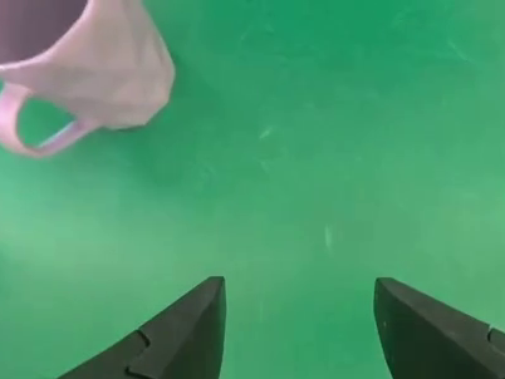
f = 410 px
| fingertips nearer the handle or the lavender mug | lavender mug |
